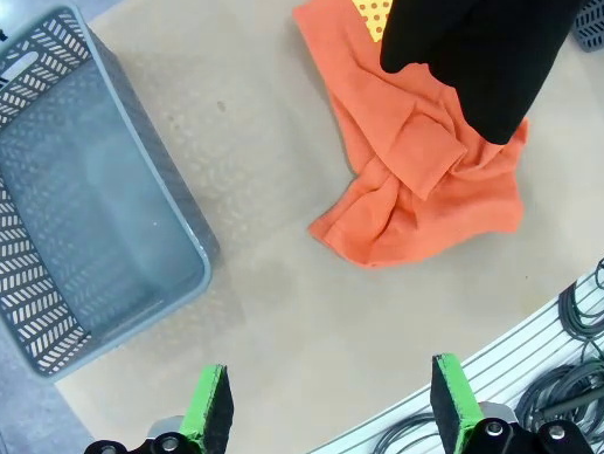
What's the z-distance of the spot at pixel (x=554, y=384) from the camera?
Around 637 mm.
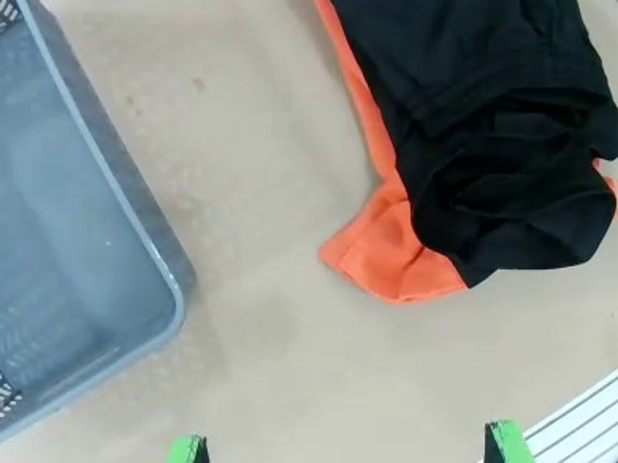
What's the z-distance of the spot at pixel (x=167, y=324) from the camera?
Around 350 mm.
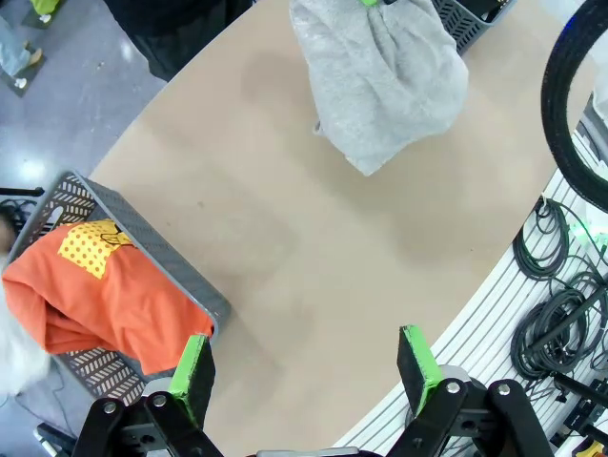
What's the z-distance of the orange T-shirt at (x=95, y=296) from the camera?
Around 397 mm.
